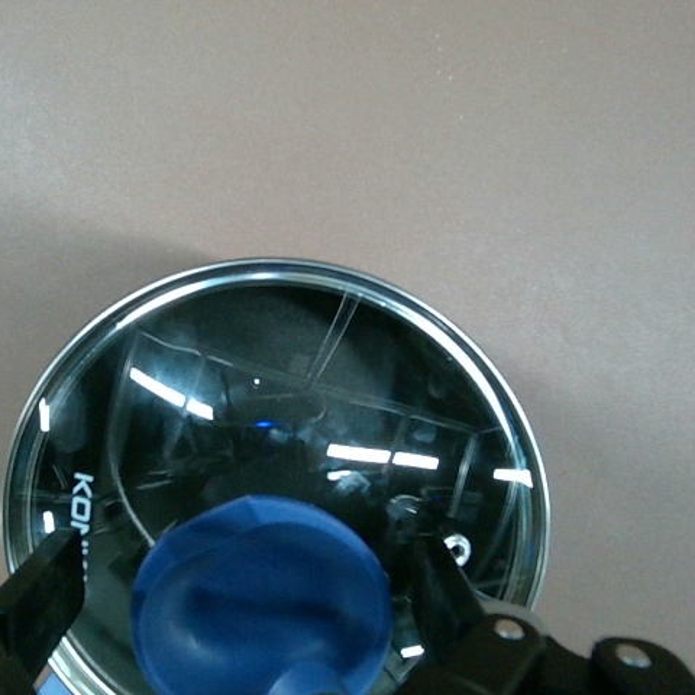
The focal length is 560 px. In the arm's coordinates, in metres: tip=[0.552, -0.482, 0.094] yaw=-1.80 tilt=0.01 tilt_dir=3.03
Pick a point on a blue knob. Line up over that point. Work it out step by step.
Blue knob: pixel (258, 616)
Spot straight below the gripper: (248, 565)
Gap right in the picture ≈ 0.004 m
Gap up in the picture ≈ 0.002 m
Picture right, in the arm's axes = (cos(yaw), sin(yaw)) = (cos(-1.80), sin(-1.80)) = (-0.227, -0.974)
Picture up, in the arm's axes = (-sin(yaw), cos(yaw)) = (0.974, -0.227)
Move = gap right * picture right + gap up * picture up = 0.004 * (-0.227, -0.974) + 0.002 * (0.974, -0.227) = (0.001, -0.004) m
New position = tip + move = (0.552, -0.482) + (0.001, -0.004) = (0.553, -0.486) m
Length of the move = sqrt(0.001^2 + (-0.004)^2) = 0.004 m
Lined up before moving (within 0.02 m)? 0.004 < 0.02, so yes
